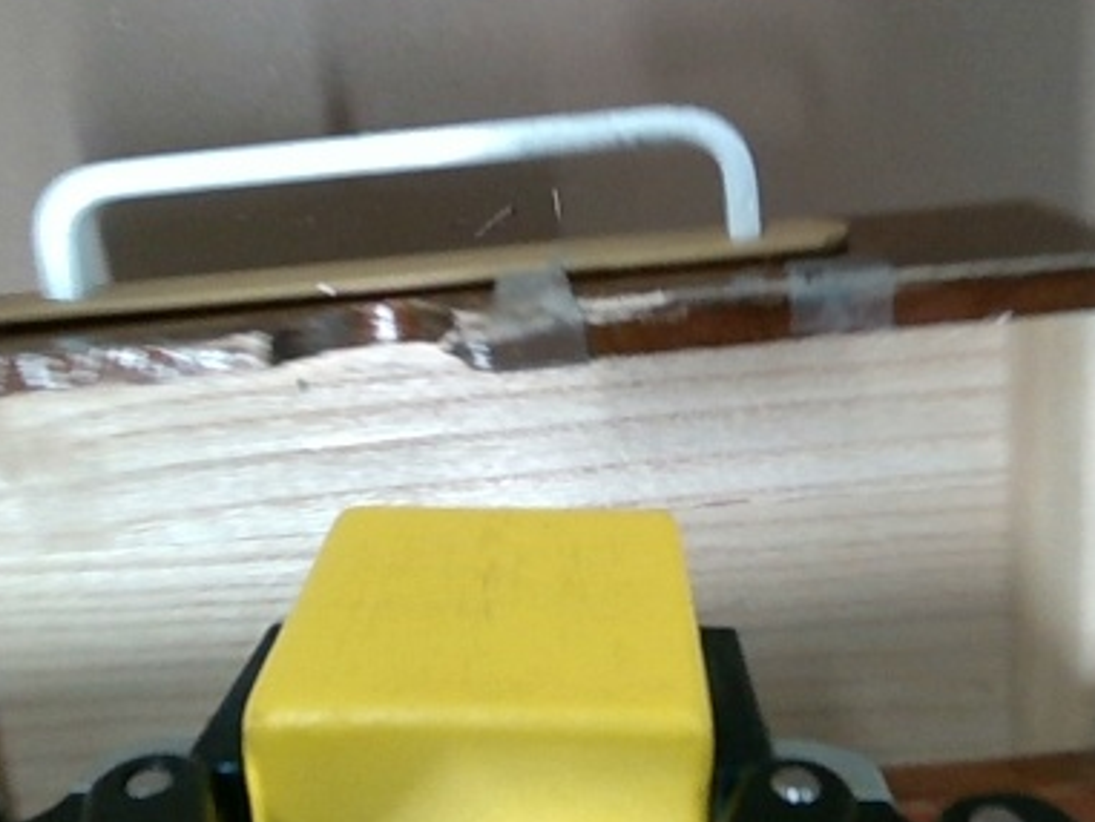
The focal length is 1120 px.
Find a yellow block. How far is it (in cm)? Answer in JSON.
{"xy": [475, 725], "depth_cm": 11.7}
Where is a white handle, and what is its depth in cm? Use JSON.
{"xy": [67, 248], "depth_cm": 26.1}
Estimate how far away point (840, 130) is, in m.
0.401
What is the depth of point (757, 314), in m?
0.222
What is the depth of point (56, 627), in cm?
31.9
